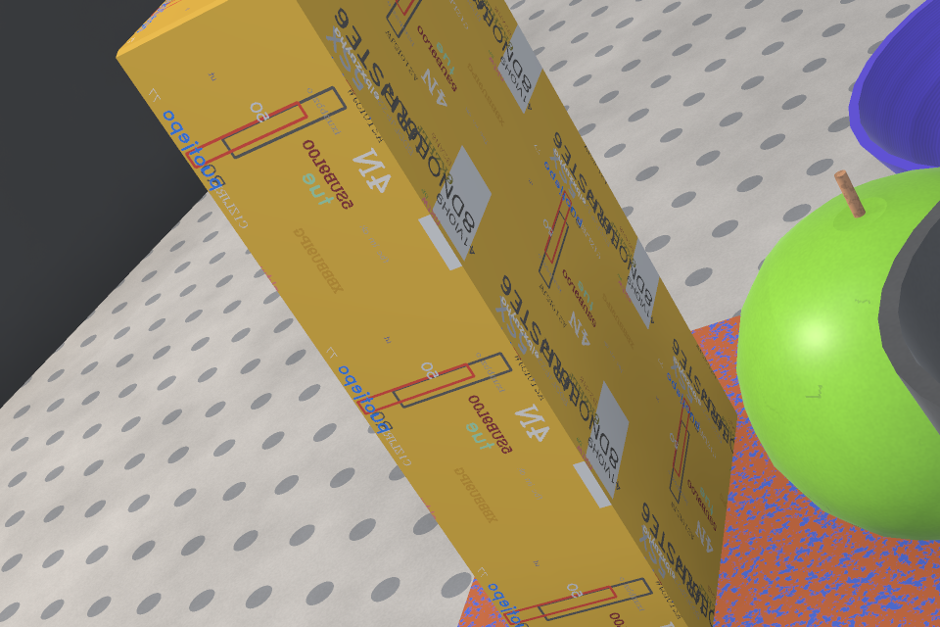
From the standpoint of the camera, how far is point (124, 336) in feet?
2.425

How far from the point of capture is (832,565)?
35.0 centimetres

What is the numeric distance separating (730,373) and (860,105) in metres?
0.086

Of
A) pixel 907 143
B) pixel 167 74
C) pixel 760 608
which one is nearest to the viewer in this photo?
pixel 167 74

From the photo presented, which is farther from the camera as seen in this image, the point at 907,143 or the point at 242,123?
the point at 907,143

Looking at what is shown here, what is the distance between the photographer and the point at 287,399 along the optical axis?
582 millimetres

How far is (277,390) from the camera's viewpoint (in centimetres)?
59.3

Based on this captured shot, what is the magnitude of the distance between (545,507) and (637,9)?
1.500 ft

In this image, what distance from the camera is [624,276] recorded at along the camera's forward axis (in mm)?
375

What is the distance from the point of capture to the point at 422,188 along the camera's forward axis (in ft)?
0.969

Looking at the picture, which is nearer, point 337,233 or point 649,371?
point 337,233

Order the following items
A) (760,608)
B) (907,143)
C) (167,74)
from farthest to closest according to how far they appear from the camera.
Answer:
(907,143) → (760,608) → (167,74)

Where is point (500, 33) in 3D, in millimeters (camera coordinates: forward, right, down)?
(356, 7, -64)

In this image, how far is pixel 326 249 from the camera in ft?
0.998

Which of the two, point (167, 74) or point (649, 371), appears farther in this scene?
point (649, 371)

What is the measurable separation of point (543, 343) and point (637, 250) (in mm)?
76

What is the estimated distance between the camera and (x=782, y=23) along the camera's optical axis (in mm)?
633

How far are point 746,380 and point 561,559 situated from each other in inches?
2.19

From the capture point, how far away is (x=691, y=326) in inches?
18.54

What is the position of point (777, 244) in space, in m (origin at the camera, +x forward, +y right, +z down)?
(0.337, 0.067, -0.015)

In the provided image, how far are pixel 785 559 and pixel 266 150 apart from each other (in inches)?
6.14

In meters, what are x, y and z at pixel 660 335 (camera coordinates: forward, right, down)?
(0.384, 0.047, 0.005)

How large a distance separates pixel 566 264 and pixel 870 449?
0.081m
